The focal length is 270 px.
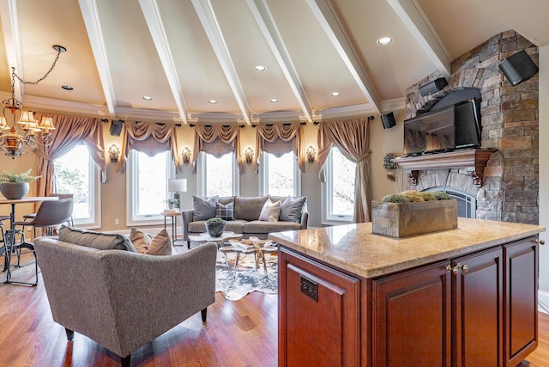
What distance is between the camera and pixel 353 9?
142 inches

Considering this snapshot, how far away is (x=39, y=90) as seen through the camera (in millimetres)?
4773

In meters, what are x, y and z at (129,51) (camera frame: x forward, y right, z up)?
(4.44, -2.34, 2.14)

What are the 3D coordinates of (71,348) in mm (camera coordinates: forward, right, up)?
(2014, -1493, -1212)

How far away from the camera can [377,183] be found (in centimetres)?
539

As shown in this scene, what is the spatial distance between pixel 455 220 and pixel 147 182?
574cm

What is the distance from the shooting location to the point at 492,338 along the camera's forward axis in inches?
58.2

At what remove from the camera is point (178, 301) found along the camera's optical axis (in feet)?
6.63

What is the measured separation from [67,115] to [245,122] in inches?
135

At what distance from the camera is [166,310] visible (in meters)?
1.92

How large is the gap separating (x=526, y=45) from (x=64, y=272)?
181 inches

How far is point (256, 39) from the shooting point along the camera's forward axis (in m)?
4.32

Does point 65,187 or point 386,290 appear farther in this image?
point 65,187

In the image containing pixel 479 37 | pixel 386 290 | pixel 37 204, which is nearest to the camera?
pixel 386 290

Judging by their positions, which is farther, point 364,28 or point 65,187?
point 65,187

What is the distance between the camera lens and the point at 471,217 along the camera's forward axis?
3.50 metres

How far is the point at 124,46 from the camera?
4.35 m

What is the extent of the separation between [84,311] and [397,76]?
195 inches

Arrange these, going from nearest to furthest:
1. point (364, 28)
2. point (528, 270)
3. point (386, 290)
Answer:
point (386, 290) < point (528, 270) < point (364, 28)

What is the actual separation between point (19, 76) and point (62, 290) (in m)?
4.38

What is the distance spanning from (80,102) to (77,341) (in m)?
4.73

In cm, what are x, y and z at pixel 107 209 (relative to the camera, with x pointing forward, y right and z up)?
(554, -337, -52)

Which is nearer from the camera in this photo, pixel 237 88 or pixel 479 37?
pixel 479 37
